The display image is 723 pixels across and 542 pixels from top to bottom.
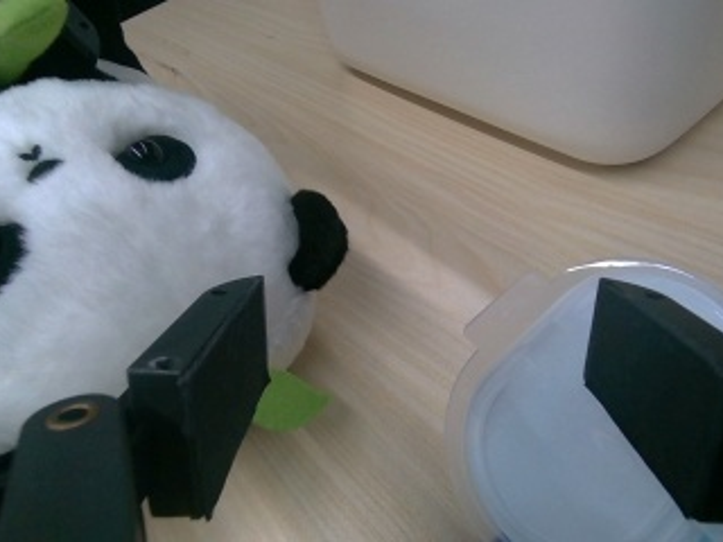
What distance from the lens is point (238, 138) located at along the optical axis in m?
0.168

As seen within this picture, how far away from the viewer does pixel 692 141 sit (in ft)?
0.742

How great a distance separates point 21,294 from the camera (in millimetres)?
120

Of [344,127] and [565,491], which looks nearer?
[565,491]

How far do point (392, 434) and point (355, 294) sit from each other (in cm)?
6.6

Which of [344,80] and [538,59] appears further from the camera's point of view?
[344,80]

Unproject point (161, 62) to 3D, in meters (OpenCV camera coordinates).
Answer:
(-0.179, -0.187, 0.444)

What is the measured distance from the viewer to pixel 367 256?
0.747 feet

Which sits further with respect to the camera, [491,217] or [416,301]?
[491,217]

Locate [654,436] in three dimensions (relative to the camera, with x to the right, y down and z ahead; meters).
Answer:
(0.047, 0.027, 0.076)

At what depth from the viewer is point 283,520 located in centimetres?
16.0

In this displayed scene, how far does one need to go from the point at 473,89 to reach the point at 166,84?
10.83 inches

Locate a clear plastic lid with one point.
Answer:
[590, 416]

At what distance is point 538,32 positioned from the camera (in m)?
0.196

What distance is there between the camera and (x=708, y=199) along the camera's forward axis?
20.2 cm

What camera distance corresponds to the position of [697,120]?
217mm

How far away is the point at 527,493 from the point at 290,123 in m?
0.271
